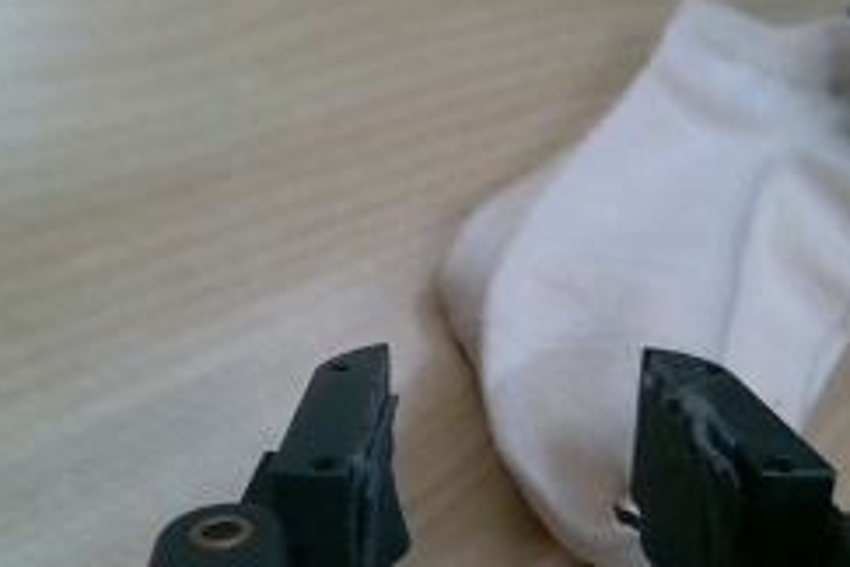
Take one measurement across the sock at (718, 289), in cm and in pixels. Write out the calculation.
Real span: about 8.1 cm
Edge pixels: (551, 166), (830, 372)
Span in pixels = sqrt((830 - 551)^2 + (372 - 166)^2) = 347 px
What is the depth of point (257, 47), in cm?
15.7
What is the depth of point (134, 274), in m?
0.123
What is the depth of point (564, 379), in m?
0.131
